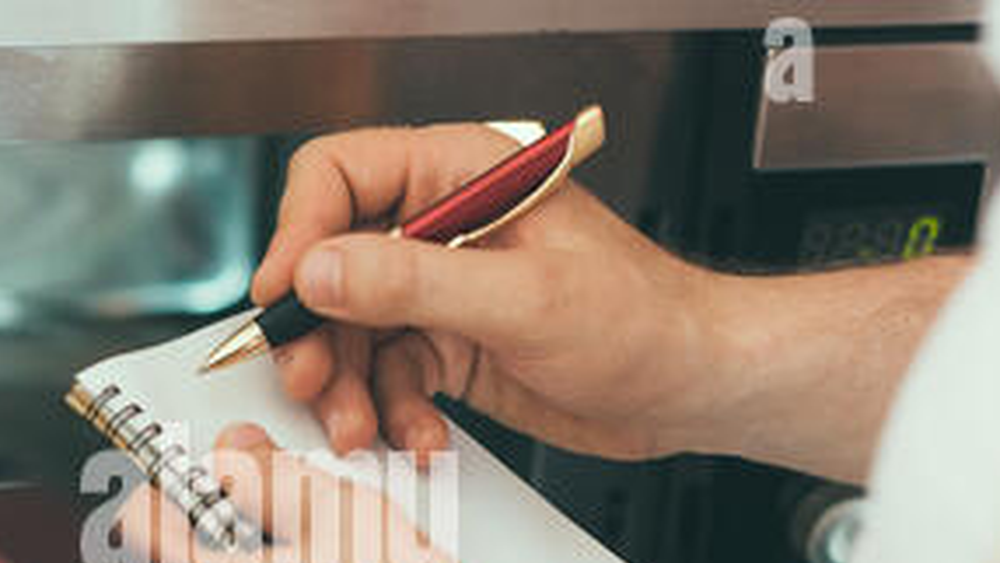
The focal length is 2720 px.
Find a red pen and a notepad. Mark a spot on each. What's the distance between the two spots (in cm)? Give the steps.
Red pen: at (445, 225), depth ≈ 66.4 cm
Notepad: at (491, 522), depth ≈ 63.9 cm
Difference in the image plane ≈ 7.3 cm
Depth difference = 66.4 − 63.9 = 2.5 cm
Total distance = √(difference in the image plane² + depth difference²) = √(7.3² + 2.5²) = 7.7 cm
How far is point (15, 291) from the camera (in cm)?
92.6
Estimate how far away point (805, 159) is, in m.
0.73
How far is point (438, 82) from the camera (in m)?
0.70
